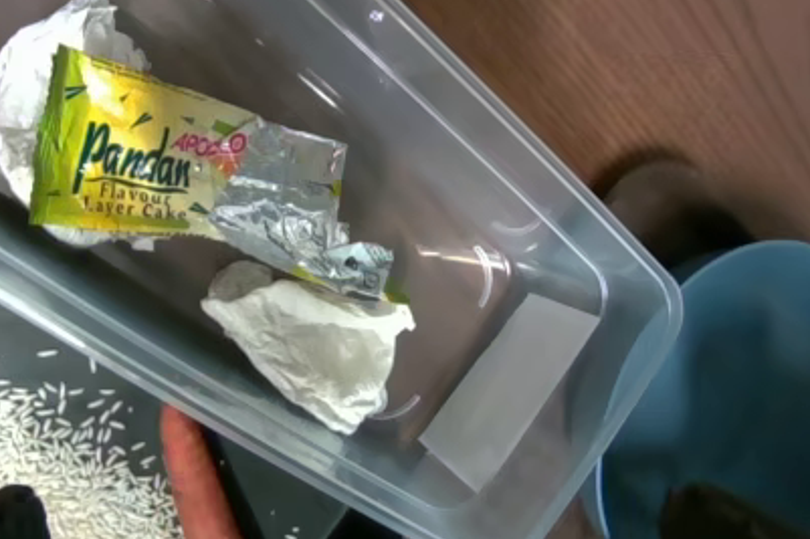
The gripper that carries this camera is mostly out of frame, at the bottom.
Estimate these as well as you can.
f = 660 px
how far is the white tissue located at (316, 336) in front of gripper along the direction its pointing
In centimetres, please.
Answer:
15.6 cm.
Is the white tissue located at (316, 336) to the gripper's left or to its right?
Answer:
Left.
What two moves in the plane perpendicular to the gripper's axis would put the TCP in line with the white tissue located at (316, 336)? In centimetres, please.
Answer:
1.3 cm left, 6.1 cm down.
